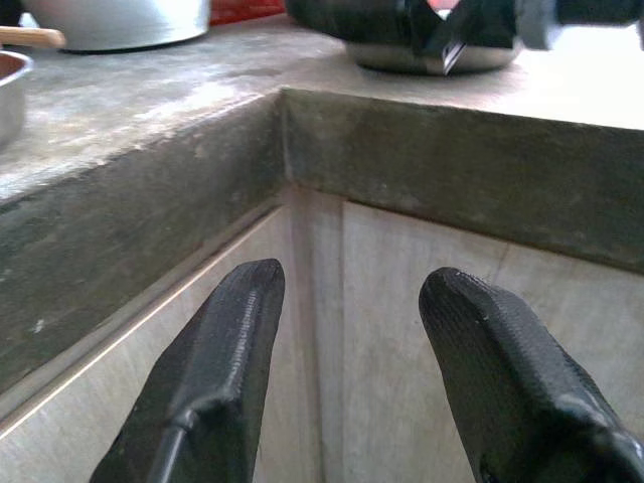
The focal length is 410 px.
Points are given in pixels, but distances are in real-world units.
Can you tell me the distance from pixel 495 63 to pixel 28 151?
30.6 cm

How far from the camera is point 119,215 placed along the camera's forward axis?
0.649ft

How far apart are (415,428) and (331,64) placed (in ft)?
1.28

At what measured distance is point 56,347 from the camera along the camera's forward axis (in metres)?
0.19

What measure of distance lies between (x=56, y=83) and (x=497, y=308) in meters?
0.38

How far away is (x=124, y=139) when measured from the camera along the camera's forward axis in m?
0.21

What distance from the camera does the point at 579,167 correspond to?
0.22 m

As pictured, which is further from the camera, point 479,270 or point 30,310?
point 479,270

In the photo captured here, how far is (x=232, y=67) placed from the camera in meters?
0.35

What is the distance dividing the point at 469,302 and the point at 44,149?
210mm

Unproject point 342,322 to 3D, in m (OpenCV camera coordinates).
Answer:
(0.019, 0.085, 0.426)

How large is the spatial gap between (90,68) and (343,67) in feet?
0.76

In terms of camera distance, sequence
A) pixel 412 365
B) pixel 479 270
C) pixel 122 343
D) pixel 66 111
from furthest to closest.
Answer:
pixel 412 365, pixel 479 270, pixel 66 111, pixel 122 343

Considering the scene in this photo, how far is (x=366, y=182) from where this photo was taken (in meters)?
0.29

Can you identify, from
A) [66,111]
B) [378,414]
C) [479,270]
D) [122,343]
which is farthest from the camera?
[378,414]

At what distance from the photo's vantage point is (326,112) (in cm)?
27.6

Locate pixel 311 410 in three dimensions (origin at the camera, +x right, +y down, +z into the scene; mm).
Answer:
(-16, 213, 514)

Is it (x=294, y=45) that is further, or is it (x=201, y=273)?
(x=294, y=45)

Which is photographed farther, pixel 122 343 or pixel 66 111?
pixel 66 111

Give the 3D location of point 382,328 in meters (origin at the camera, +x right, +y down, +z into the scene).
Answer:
(0.057, 0.085, 0.398)

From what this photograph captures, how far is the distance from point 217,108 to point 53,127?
3.57 inches

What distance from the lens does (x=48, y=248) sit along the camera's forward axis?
172 mm

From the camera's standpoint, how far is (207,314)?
7.2 centimetres
